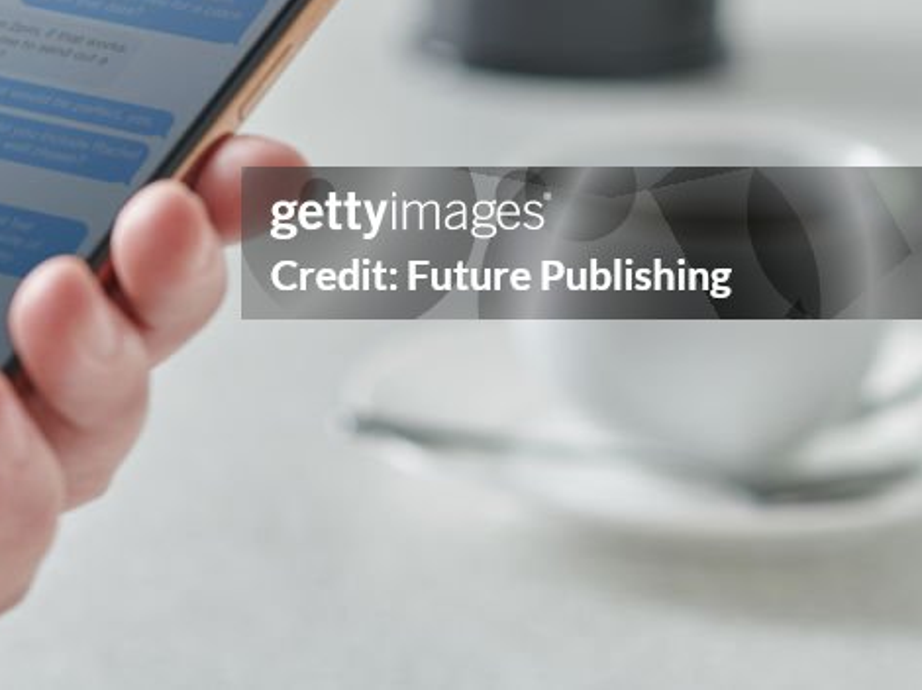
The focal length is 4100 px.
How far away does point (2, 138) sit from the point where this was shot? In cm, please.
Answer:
78.7 cm.
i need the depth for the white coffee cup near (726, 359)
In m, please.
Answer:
0.842 m.
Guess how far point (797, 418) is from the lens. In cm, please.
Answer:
84.9 cm.
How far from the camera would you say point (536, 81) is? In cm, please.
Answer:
114.0 cm.
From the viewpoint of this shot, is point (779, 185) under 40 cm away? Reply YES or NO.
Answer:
NO.
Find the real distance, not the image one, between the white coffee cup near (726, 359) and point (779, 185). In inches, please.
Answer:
1.6 in.
